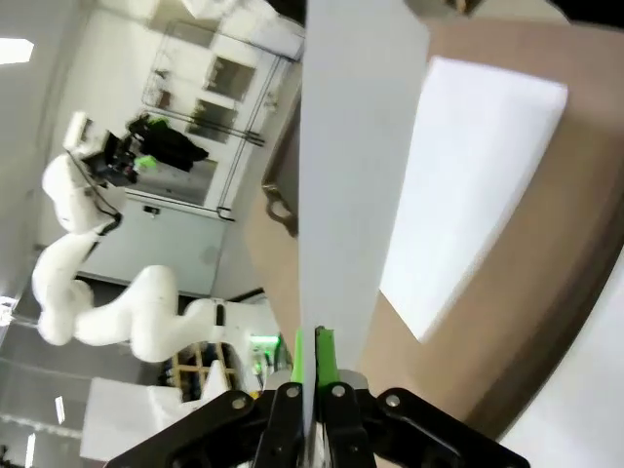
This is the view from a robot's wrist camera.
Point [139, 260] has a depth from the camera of 4.657 m.
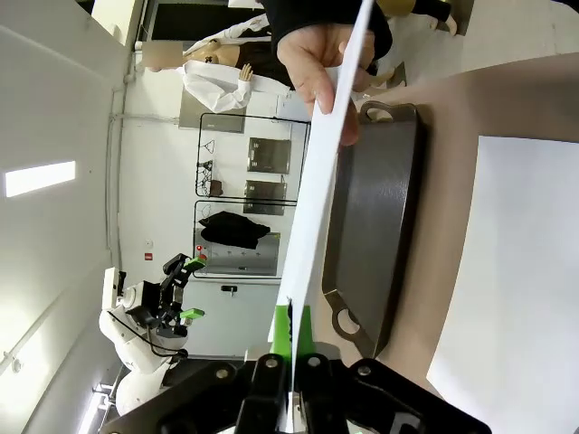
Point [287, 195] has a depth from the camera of 4.386 m.
